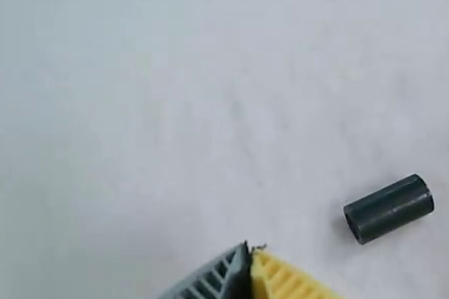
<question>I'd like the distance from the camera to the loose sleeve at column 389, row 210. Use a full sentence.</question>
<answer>The distance from the camera to the loose sleeve at column 389, row 210 is 19.2 cm.</answer>
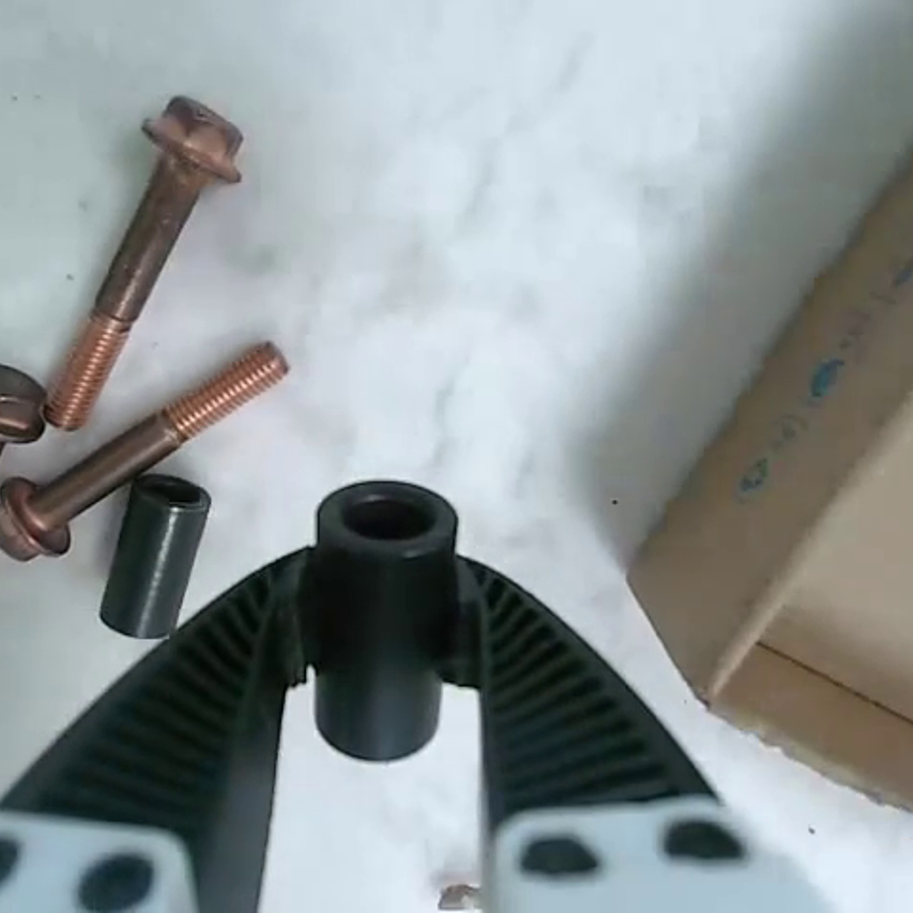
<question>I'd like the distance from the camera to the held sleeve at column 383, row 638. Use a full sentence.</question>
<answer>The distance from the camera to the held sleeve at column 383, row 638 is 11.9 cm.</answer>
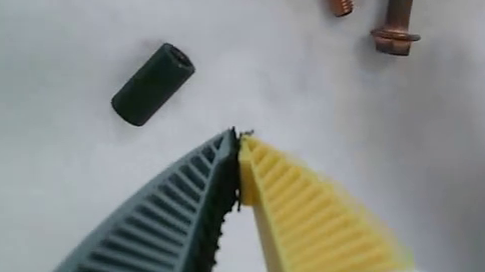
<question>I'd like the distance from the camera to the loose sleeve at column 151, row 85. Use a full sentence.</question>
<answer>The distance from the camera to the loose sleeve at column 151, row 85 is 19.3 cm.</answer>
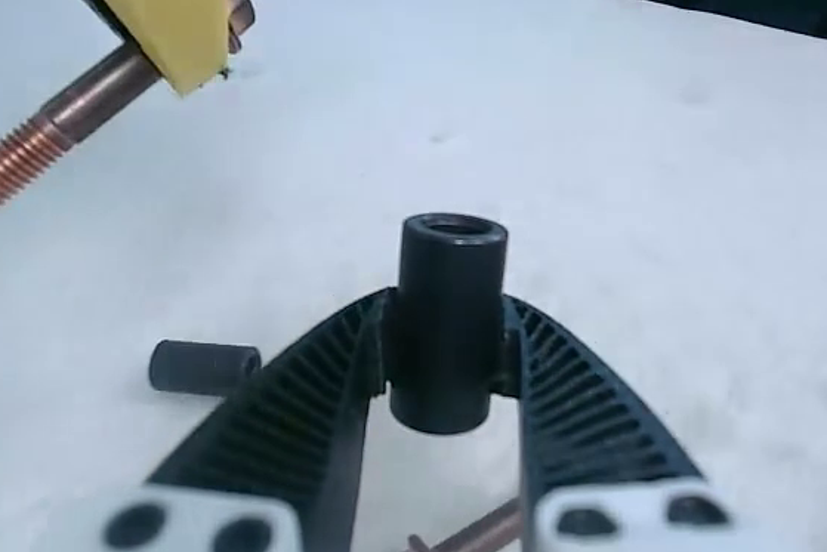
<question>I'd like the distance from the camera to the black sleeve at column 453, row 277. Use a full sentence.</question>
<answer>The distance from the camera to the black sleeve at column 453, row 277 is 11.9 cm.</answer>
